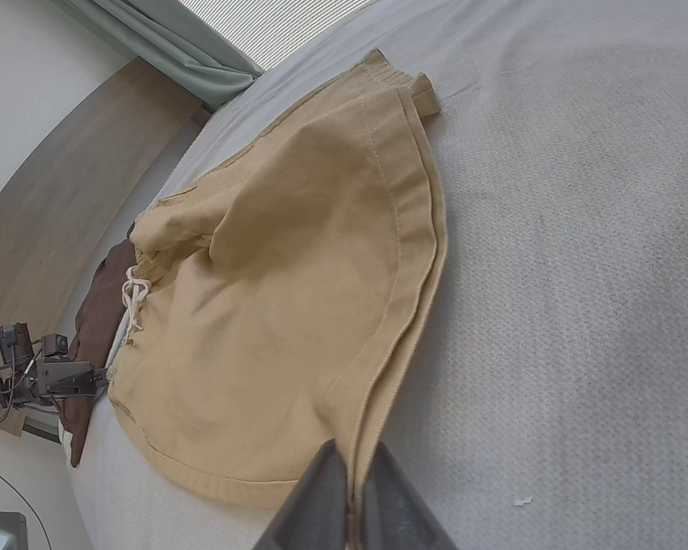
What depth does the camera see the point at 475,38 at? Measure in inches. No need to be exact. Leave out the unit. 8
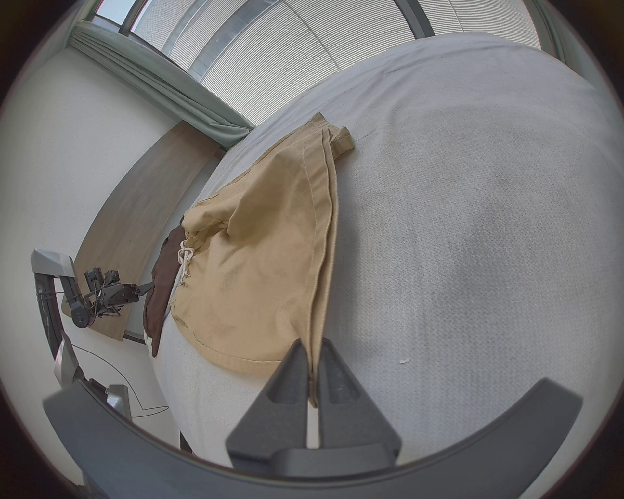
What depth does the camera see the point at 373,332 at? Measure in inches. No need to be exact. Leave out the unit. 3
